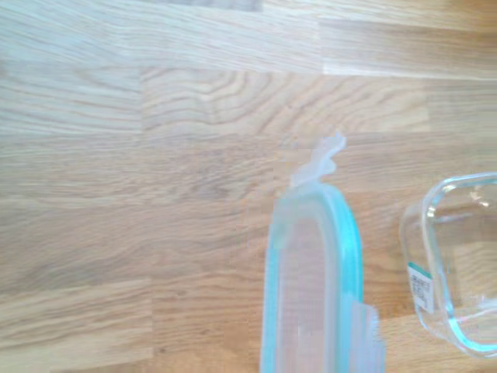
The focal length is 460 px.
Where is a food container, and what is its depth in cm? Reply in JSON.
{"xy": [458, 264], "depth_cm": 39.5}
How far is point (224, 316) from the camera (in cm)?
32.2
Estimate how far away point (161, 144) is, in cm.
33.0
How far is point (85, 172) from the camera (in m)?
0.31
